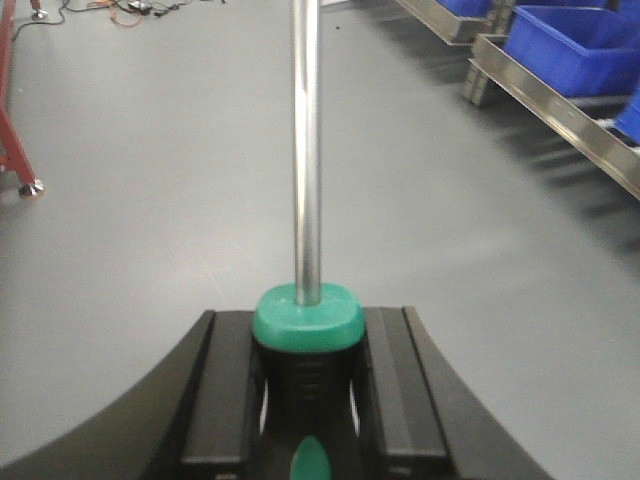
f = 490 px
does pixel (x=219, y=308) exceed 3.4 m in distance from the camera
(Y/N)
N
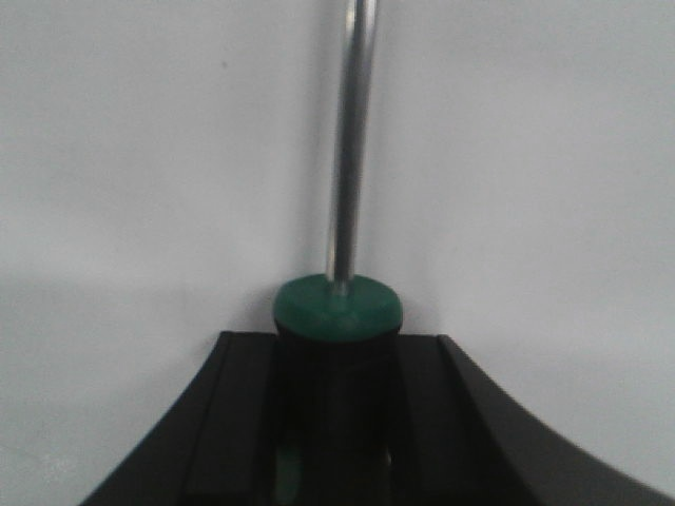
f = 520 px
does pixel (x=87, y=490) exceed 0.08 m in distance from the camera
(Y/N)
Y
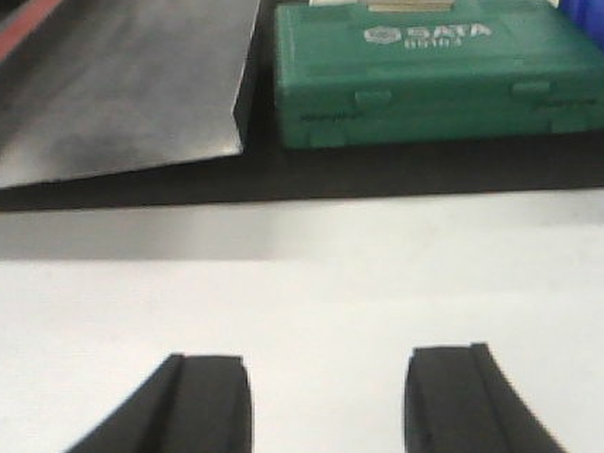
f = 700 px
does pixel (x=340, y=87) exceed 0.4 m in distance from the camera
(Y/N)
Y
